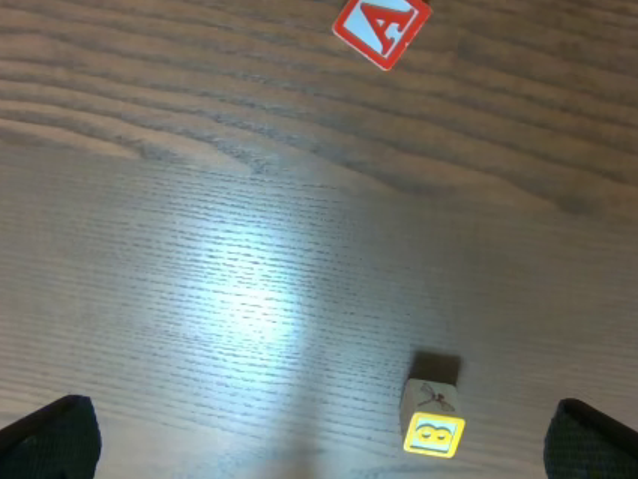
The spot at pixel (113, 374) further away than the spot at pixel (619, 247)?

yep

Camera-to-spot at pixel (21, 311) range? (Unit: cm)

29.4

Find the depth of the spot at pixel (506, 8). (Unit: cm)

22.2

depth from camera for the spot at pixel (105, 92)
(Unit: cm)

24.5

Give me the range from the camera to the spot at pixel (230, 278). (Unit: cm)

27.9

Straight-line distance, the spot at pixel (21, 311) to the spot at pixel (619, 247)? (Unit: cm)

34.6

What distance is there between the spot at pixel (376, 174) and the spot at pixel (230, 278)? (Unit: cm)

10.1

